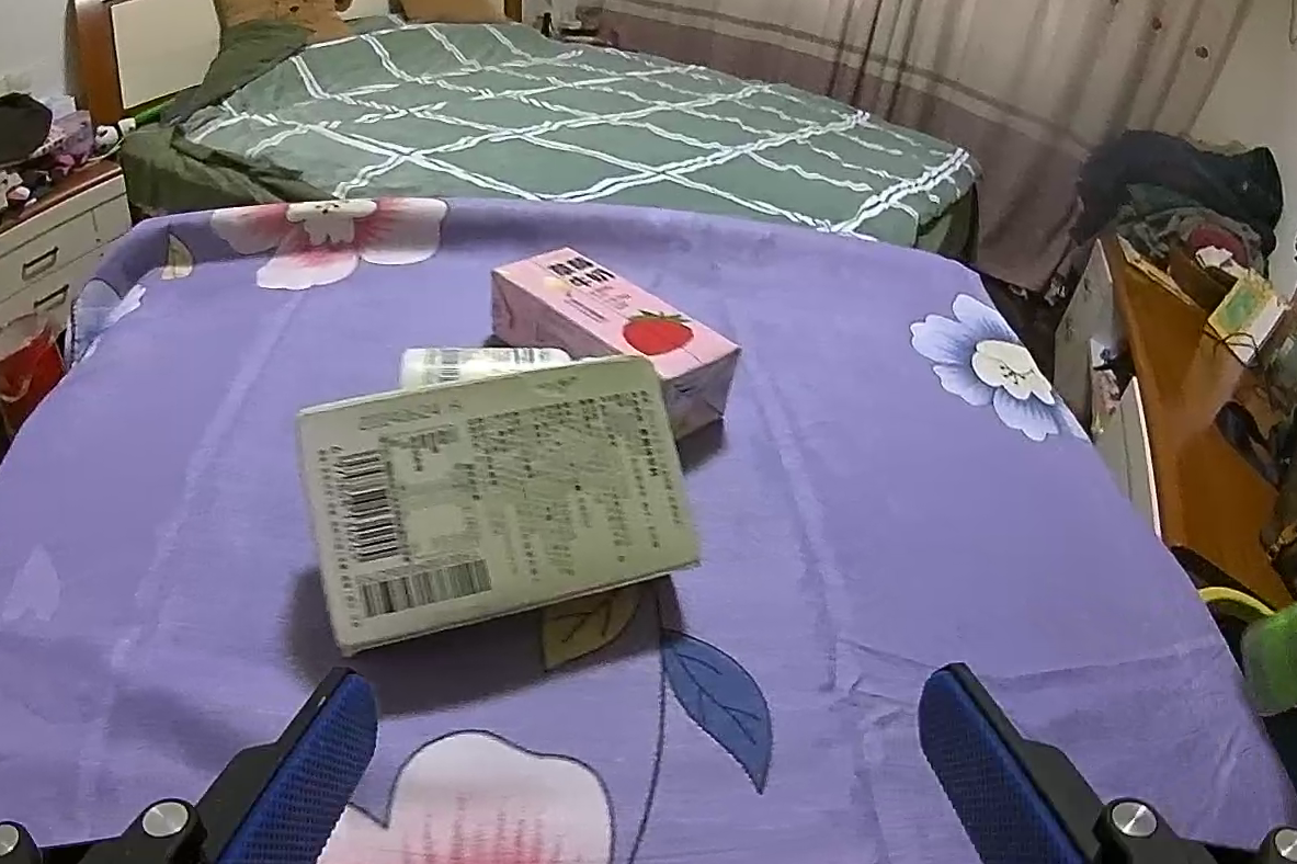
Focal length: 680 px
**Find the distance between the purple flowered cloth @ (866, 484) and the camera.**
0.29 meters

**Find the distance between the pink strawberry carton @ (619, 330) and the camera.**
0.28 meters

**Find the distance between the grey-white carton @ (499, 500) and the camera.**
0.20 meters

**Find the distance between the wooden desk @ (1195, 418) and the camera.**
0.81 meters

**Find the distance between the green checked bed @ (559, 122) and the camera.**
1.30 meters

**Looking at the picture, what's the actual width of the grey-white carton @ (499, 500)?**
0.07 meters

